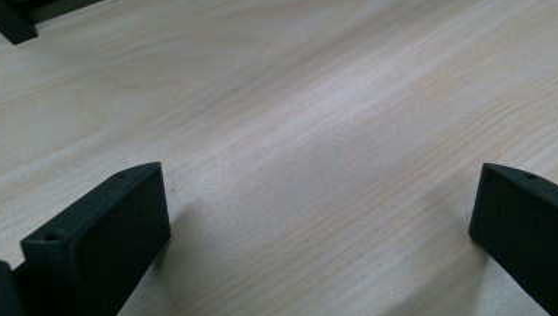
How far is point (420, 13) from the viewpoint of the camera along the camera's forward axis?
0.602 ft

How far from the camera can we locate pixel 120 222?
80 millimetres

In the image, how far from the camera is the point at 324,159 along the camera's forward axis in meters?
0.14

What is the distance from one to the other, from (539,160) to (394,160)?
0.07m

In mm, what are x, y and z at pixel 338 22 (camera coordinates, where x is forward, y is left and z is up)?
(181, -35, 78)

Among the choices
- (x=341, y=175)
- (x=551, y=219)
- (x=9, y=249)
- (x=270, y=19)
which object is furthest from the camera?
(x=270, y=19)

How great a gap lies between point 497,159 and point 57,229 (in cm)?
16.2

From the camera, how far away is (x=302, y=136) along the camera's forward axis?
0.15 metres

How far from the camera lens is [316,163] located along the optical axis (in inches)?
5.51

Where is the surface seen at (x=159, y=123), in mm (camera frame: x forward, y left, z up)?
(152, 56, 17)

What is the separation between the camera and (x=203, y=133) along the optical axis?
0.489 feet

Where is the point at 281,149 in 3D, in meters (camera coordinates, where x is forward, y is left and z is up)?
(0.144, -0.001, 0.004)

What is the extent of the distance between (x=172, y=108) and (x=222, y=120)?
26 mm

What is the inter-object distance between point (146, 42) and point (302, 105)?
9.6cm

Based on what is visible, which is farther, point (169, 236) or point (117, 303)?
point (169, 236)

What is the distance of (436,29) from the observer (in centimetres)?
17.7

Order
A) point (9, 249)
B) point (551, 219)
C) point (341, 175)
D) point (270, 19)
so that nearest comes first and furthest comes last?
point (551, 219) < point (9, 249) < point (341, 175) < point (270, 19)

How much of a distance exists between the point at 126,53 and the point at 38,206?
90 mm

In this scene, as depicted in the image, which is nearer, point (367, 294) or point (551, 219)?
point (551, 219)

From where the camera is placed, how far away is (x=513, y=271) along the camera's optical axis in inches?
3.16

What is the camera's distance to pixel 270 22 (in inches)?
7.18

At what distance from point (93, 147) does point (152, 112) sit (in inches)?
1.19
